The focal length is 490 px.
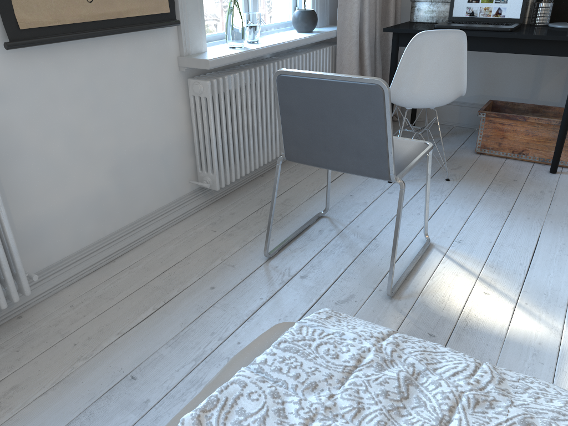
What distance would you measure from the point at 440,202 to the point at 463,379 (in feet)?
6.55

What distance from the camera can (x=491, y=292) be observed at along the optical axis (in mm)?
1850

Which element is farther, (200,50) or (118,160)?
(200,50)

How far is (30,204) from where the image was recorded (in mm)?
1786

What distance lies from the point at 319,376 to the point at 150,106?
5.79 feet

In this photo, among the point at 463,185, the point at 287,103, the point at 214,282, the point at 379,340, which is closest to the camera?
the point at 379,340

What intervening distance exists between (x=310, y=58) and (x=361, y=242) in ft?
4.35

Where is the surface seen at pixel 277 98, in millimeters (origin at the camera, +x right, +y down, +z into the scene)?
(-23, -437, 1740)

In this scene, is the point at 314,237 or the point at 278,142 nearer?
the point at 314,237

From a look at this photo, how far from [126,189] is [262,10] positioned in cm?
143

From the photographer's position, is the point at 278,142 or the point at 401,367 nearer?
the point at 401,367

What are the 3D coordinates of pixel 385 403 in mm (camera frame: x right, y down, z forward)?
(131, 234, 635)

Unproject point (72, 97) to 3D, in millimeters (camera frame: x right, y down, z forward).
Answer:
(-786, -462, 1831)

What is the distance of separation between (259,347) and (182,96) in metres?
1.73

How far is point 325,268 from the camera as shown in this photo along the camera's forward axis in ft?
6.62

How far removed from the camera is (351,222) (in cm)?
238

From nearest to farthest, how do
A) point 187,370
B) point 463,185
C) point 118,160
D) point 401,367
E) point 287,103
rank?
point 401,367, point 187,370, point 287,103, point 118,160, point 463,185

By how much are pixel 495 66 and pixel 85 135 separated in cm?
287

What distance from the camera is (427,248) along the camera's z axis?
7.03ft

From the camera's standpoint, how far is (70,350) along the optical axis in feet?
5.28

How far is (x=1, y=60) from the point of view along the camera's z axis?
1582 millimetres

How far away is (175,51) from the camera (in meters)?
2.21

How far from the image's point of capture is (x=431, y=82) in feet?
8.31
